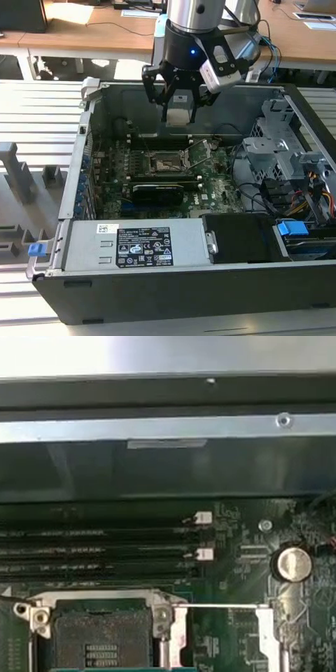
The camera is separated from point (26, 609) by 11.0 inches.
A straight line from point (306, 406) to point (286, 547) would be 6.1 inches long.
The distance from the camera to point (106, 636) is 11.1 inches.
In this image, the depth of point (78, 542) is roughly 11.4 inches.
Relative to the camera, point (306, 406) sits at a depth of 6.4 inches.
